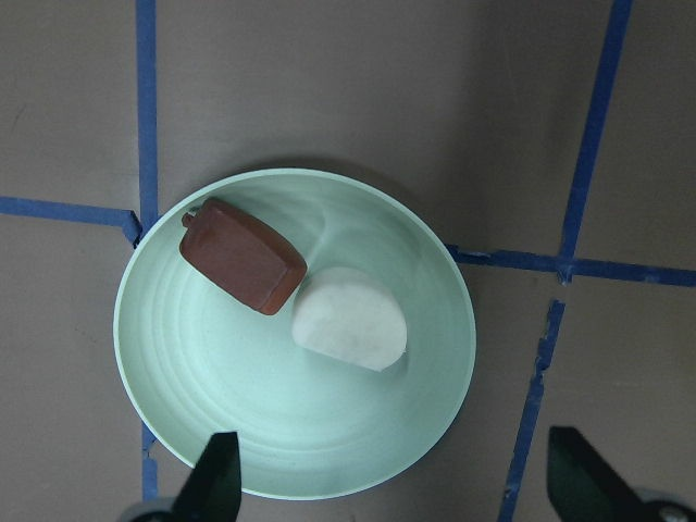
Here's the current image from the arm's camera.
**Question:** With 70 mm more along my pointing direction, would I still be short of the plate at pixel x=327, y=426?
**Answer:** Yes.

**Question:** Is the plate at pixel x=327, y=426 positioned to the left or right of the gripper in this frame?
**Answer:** Left.

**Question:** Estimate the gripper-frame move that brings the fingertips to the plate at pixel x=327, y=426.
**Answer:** 27 mm left, 61 mm down, 148 mm forward.

